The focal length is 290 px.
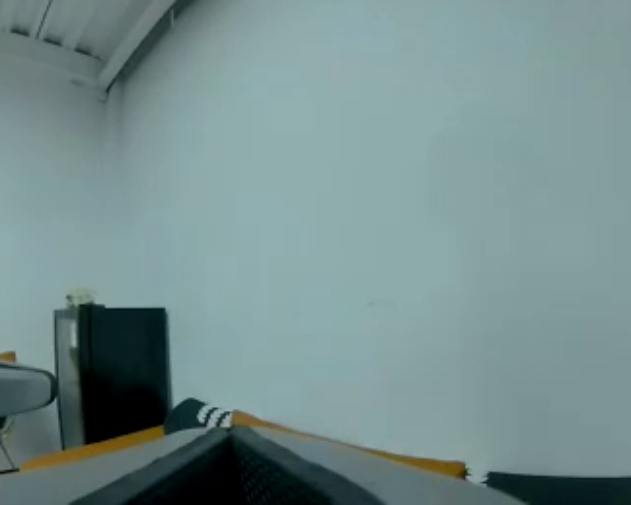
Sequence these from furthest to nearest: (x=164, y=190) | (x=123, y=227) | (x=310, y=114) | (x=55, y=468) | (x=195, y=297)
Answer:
(x=123, y=227) → (x=164, y=190) → (x=195, y=297) → (x=310, y=114) → (x=55, y=468)

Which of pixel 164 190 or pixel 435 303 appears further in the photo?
pixel 164 190

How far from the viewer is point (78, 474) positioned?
0.044m

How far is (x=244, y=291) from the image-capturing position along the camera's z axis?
0.921m

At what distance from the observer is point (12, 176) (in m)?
1.098

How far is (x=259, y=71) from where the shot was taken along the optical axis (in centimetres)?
97.9

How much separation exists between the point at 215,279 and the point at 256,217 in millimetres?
275

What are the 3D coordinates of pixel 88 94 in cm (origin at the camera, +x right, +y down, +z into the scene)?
(-152.8, -119.2, 158.0)

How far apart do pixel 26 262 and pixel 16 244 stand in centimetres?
11.5

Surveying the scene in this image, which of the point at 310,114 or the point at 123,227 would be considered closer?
the point at 310,114

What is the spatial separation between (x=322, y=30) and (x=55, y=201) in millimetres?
1661

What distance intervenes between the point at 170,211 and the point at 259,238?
1.811 feet

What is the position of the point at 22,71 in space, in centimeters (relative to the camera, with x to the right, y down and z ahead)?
(-178.6, -127.8, 116.3)

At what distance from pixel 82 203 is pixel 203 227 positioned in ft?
3.594

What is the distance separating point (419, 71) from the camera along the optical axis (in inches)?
27.30

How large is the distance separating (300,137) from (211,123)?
467 mm

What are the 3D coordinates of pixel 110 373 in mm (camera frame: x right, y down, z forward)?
(-736, 445, 848)

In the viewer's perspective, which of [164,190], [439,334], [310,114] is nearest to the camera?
[439,334]

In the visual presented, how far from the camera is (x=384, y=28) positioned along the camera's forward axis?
0.745m

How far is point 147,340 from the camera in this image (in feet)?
3.365

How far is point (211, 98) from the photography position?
111.0 centimetres

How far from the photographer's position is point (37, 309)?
1121mm

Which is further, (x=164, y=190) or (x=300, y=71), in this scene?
(x=164, y=190)
